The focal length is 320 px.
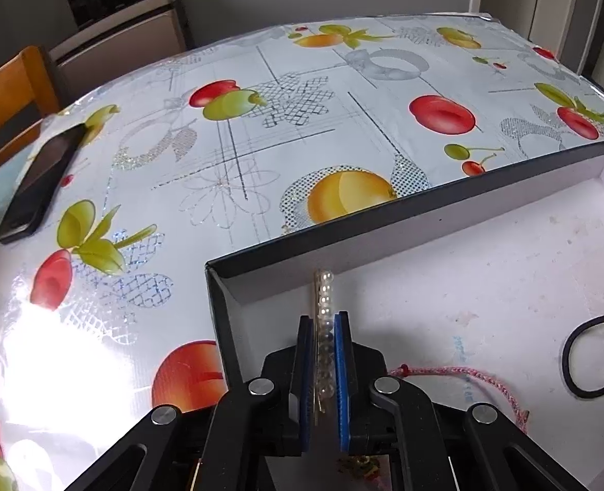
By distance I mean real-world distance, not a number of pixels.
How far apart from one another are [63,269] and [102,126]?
0.635 ft

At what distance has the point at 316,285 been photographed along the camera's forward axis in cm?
14.5

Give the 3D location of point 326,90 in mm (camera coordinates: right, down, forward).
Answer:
(19, -137, 256)

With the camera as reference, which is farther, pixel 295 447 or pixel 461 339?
pixel 461 339

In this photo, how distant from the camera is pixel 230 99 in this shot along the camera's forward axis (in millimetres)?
267

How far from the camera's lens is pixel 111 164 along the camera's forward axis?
0.792ft

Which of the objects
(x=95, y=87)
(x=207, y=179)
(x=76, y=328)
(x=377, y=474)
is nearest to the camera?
(x=377, y=474)

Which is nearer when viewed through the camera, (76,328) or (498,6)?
(76,328)

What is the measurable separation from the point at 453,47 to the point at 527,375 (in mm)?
379

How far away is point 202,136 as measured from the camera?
23.9 cm

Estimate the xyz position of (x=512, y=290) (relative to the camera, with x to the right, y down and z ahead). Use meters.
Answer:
(0.106, 0.023, 0.133)

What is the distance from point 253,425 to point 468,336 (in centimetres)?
10.5

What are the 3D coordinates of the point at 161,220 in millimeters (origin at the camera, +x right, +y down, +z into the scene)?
(-93, -16, 193)

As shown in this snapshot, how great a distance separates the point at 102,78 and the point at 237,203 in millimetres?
863

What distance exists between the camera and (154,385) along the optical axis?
0.13 metres

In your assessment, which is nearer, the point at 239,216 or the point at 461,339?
the point at 461,339

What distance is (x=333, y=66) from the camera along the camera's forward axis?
0.28 metres

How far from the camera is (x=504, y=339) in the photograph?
0.12m

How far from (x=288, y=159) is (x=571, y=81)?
1.328 ft

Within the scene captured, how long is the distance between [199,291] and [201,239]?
3.4cm

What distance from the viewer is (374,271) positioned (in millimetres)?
150

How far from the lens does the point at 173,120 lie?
26.3 cm

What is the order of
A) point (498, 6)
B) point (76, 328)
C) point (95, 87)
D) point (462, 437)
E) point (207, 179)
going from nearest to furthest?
point (462, 437) < point (76, 328) < point (207, 179) < point (95, 87) < point (498, 6)
